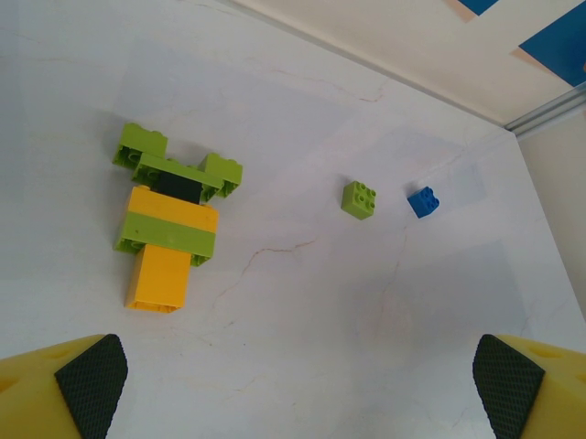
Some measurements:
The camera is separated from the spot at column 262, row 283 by 31.1 centimeters.
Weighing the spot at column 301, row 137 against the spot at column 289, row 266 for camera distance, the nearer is the spot at column 289, row 266.
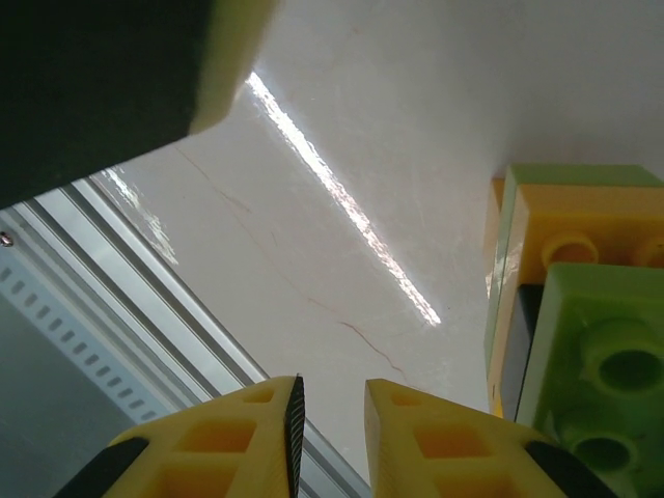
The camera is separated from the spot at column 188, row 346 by 24.5 centimeters.
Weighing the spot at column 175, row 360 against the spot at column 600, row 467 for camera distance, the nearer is the spot at column 600, row 467.
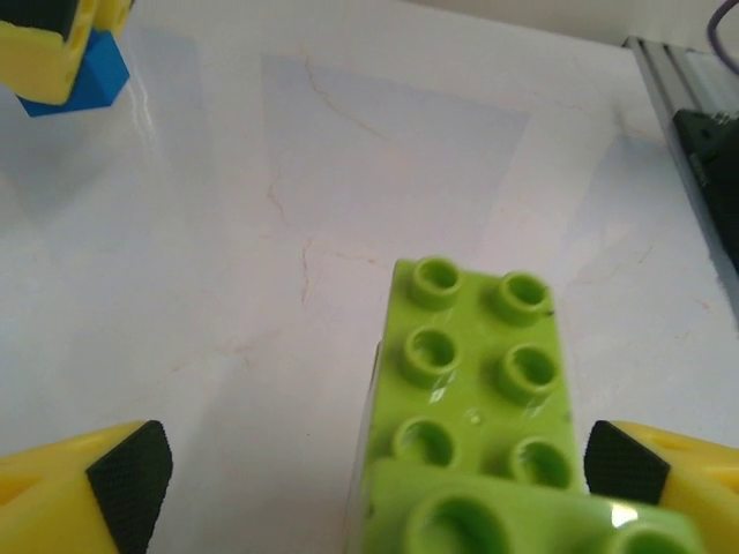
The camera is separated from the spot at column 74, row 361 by 18.0 centimeters.
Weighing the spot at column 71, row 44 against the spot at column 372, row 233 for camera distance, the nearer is the spot at column 71, row 44.
